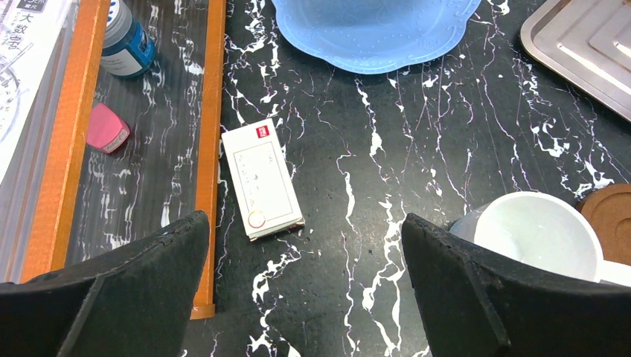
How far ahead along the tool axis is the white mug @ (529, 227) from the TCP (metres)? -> Approx. 0.055 m
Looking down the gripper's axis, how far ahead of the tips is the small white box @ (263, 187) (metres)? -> Approx. 0.112 m
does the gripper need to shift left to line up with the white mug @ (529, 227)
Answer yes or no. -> No
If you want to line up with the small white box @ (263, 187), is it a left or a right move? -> Left
